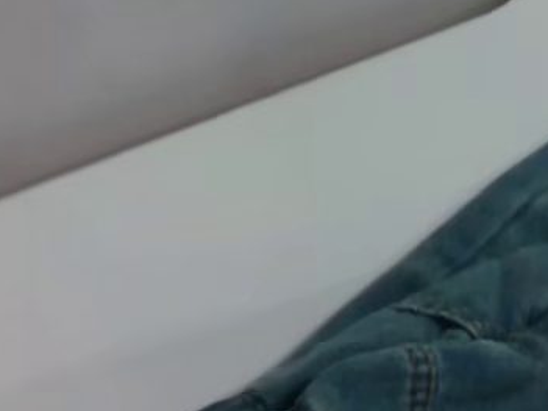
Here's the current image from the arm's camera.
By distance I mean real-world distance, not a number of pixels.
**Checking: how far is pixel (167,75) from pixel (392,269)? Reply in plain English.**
Pixel (167,75) and pixel (392,269) sit about 15.1 cm from each other.

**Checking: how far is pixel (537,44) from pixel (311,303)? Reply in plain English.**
Pixel (537,44) and pixel (311,303) sit about 19.9 cm from each other.

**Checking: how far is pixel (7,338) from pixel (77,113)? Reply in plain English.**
Pixel (7,338) and pixel (77,113) sit about 12.3 cm from each other.

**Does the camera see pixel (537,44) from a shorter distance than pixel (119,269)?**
no

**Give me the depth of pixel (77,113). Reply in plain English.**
In this image, the depth of pixel (77,113) is roughly 44.1 cm.

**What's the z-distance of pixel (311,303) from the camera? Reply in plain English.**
Pixel (311,303) appears at a camera distance of 37.8 cm.

